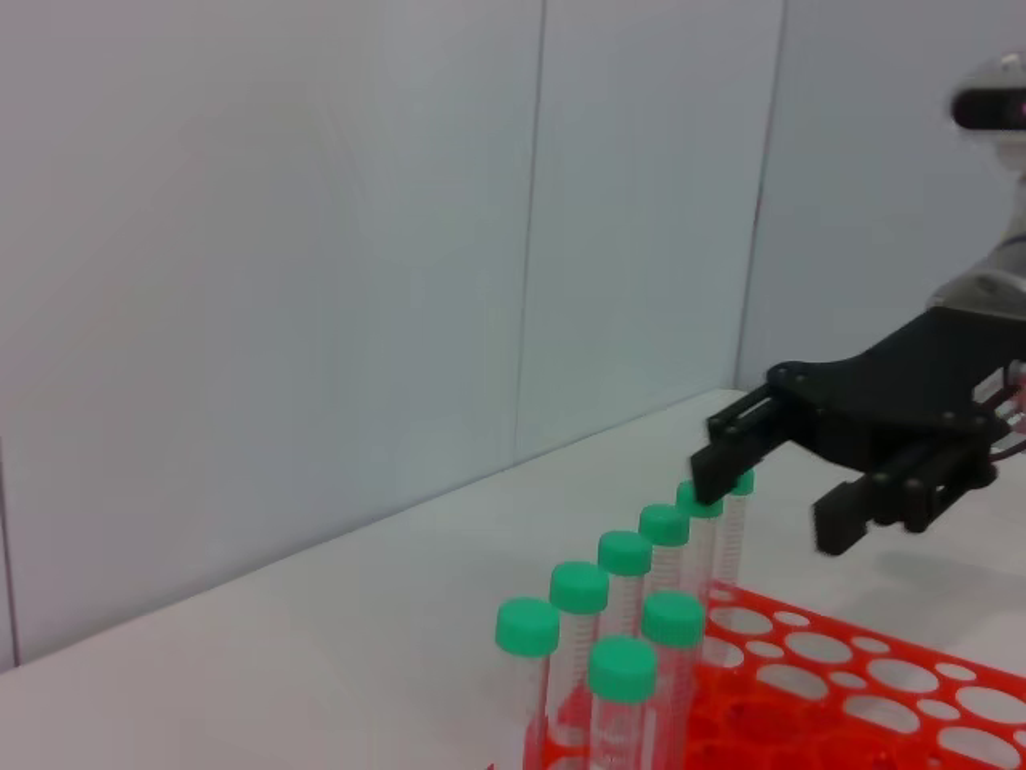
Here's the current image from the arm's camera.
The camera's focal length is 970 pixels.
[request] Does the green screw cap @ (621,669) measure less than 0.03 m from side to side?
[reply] yes
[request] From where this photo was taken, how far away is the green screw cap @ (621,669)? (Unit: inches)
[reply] 11.7 in or so.
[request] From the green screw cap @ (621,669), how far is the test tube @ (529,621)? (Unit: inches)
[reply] 1.4 in
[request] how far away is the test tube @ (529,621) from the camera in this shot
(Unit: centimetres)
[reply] 32.0 cm or so.
